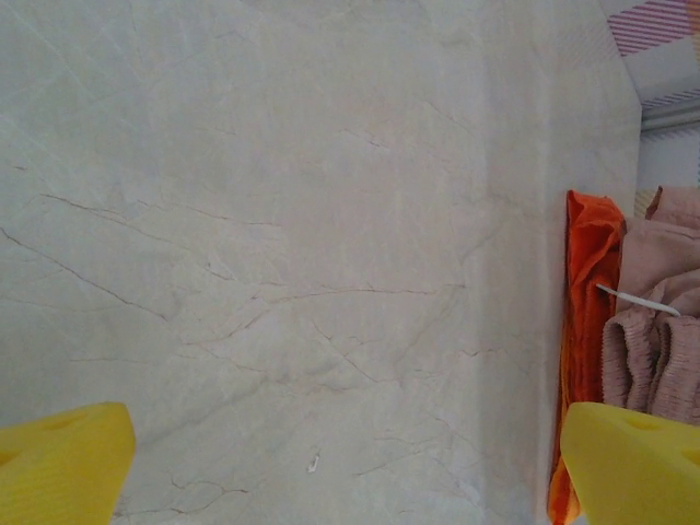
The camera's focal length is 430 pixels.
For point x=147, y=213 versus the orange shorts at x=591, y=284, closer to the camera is point x=147, y=213.
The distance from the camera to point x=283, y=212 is one hundred ninety-two millimetres.
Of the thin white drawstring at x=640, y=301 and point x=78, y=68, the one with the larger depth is the thin white drawstring at x=640, y=301.
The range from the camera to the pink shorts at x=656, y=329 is three hundred seventy-nine millimetres.
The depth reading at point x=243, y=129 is one hundred seventy-seven millimetres.
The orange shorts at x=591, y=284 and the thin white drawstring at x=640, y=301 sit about forty-six millimetres from each other.
